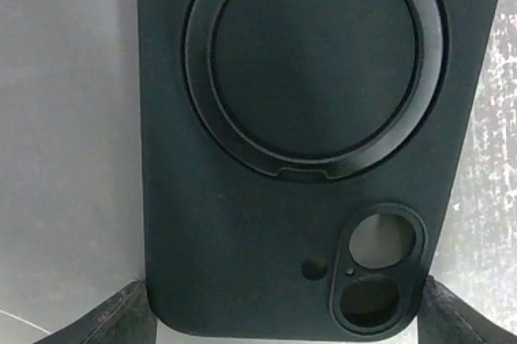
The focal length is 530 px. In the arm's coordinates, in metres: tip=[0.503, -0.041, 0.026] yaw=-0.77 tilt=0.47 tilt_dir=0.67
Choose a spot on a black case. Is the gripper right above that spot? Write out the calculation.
Black case: pixel (314, 36)
Spot straight below the gripper: (287, 296)
Gap right in the picture ≈ 0.006 m
Gap up in the picture ≈ 0.070 m
Picture right, in the arm's axes = (cos(yaw), sin(yaw)) = (cos(-0.77), sin(-0.77)) = (0.718, -0.696)
Picture up, in the arm's axes = (-sin(yaw), cos(yaw)) = (0.696, 0.718)
Move = gap right · picture right + gap up · picture up = 0.006 · (0.718, -0.696) + 0.070 · (0.696, 0.718) = (0.053, 0.046) m
Target = tip + move = (0.503, -0.041) + (0.053, 0.046) = (0.556, 0.005) m
Length of the move = √(0.053² + 0.046²) = 0.070 m
Lined up (within 0.02 m)? 0.070 ≥ 0.02, so no
